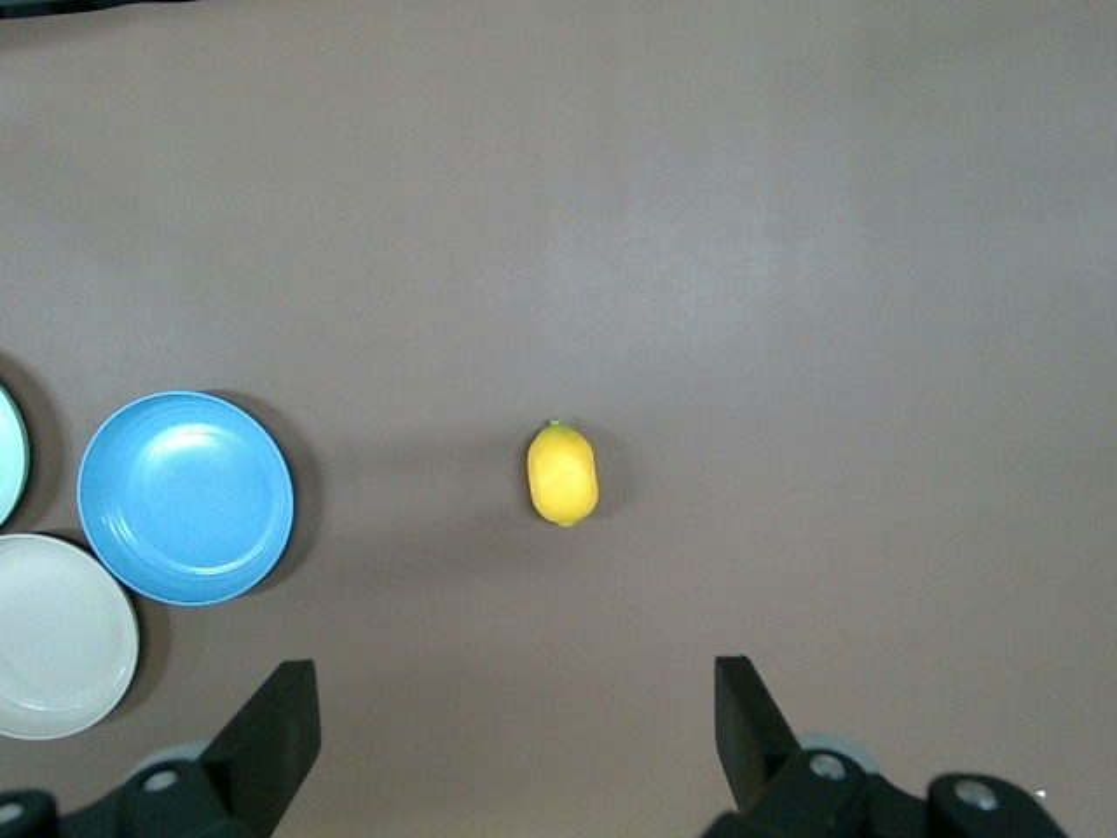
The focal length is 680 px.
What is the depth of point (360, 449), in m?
0.630
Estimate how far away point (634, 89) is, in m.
0.590
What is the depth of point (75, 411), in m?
0.634
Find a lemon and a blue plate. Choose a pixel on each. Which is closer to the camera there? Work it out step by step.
Lemon: pixel (561, 454), depth ≈ 56.7 cm
Blue plate: pixel (184, 480), depth ≈ 62.7 cm
Comparison: 56.7 < 62.7
Closer: lemon
